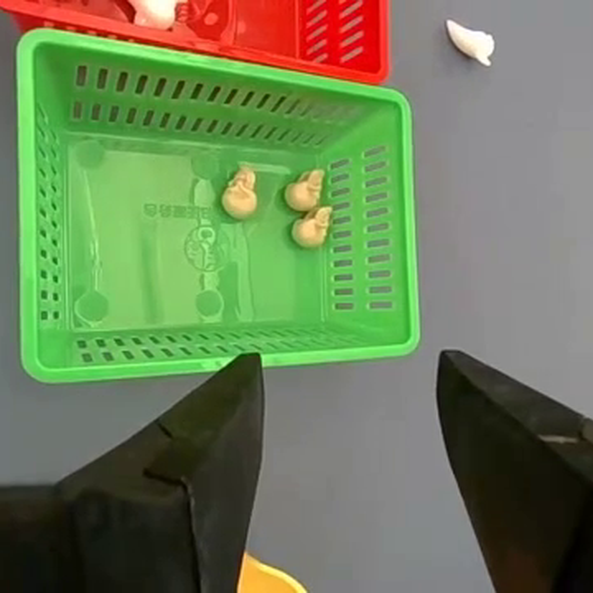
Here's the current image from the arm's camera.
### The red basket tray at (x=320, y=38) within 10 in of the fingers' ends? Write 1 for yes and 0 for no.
1

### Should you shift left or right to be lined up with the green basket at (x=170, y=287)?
left

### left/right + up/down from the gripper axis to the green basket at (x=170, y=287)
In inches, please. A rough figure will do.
3 in left and 1 in down

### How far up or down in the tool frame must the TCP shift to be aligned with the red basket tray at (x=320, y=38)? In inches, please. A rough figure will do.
3 in up

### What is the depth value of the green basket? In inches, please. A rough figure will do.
approximately 9 in

